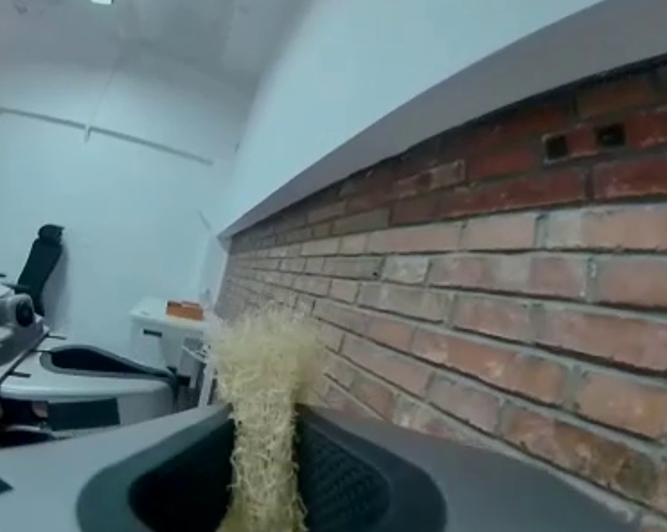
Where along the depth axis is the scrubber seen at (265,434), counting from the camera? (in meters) Around 0.083 m.
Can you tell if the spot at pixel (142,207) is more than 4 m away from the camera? no
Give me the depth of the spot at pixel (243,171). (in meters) The spot at pixel (243,171) sits about 1.638 m away.
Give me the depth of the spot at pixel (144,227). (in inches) About 77.2 in from the camera.
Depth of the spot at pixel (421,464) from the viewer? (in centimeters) 5.8 cm, roughly.
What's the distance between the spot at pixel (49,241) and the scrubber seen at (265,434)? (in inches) It's about 103.3 in.
